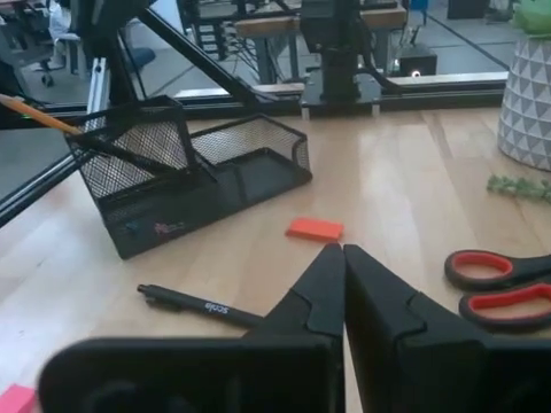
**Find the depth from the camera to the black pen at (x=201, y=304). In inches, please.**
10 in

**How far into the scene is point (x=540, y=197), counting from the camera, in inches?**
13 in

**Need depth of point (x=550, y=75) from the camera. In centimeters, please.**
32 cm

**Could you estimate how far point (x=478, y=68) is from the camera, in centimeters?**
299 cm

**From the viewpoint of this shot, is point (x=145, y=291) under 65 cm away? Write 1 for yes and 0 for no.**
1

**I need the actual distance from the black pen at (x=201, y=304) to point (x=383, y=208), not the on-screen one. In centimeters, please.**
19 cm

